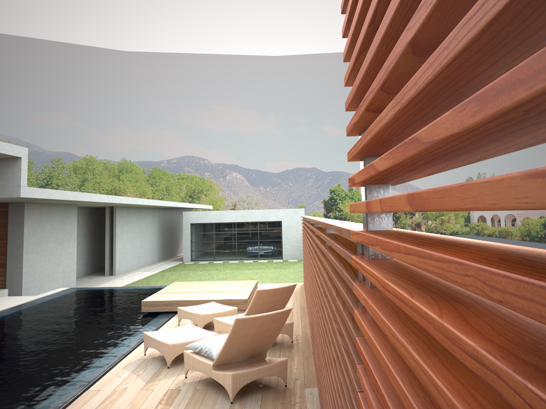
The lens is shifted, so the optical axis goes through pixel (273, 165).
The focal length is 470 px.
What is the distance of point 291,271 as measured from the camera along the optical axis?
799 inches

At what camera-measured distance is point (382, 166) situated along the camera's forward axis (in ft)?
3.16

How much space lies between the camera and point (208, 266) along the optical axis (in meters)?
23.4

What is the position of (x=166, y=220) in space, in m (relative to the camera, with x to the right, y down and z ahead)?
(-6.45, 3.37, 28.41)

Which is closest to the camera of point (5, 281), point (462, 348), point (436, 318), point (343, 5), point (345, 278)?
point (462, 348)

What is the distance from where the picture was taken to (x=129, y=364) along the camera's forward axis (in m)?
5.82

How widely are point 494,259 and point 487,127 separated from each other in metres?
0.15

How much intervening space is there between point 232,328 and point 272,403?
80cm

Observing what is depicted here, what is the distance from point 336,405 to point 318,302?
1.60 metres

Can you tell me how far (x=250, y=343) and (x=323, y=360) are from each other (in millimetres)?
1452

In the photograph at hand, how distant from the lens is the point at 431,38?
701 millimetres

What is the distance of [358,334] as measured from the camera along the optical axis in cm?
155

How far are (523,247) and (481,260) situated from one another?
0.67 ft

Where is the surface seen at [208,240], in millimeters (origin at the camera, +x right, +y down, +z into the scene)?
(-3588, 4219, 26315)

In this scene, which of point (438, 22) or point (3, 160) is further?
point (3, 160)

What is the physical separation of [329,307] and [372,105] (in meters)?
2.00

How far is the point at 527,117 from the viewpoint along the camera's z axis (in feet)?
1.44

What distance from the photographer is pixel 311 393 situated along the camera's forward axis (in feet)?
15.5

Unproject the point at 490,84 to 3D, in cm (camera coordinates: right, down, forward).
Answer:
(20, -7, 43)

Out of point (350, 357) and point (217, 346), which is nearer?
point (350, 357)

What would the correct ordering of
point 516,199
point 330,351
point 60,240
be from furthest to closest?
point 60,240 > point 330,351 > point 516,199

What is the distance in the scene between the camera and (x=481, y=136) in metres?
0.55
